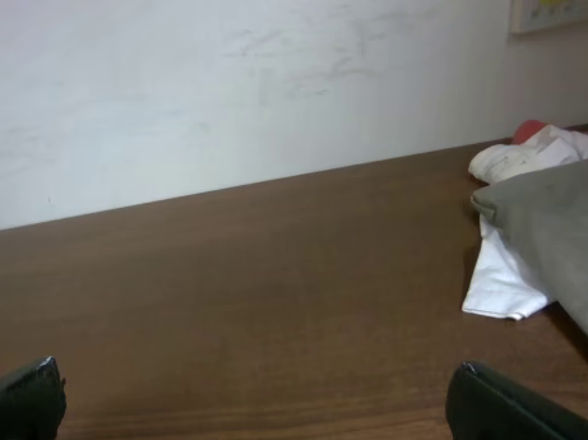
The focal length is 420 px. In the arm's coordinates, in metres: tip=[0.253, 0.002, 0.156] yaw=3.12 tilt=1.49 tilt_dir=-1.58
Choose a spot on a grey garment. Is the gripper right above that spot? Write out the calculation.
Grey garment: pixel (578, 212)
Going straight down, the gripper lands: below the image
Error right in the image ≈ 0.257 m
Error up in the image ≈ 0.252 m
Image right, in the arm's axes = (cos(yaw), sin(yaw)) = (cos(3.12), sin(3.12)) = (-1.000, 0.022)
Image up, in the arm's axes = (-sin(yaw), cos(yaw)) = (-0.022, -1.000)
Move = error right × image right + error up × image up = 0.257 × (-1.000, 0.022) + 0.252 × (-0.022, -1.000) = (-0.263, -0.246) m
Goal = tip + move = (0.253, 0.002) + (-0.263, -0.246) = (-0.010, -0.244) m
Distance to move = √((-0.263)² + (-0.246)²) = 0.360 m
Lined up (within 0.02 m)? 0.360 ≥ 0.02, so no
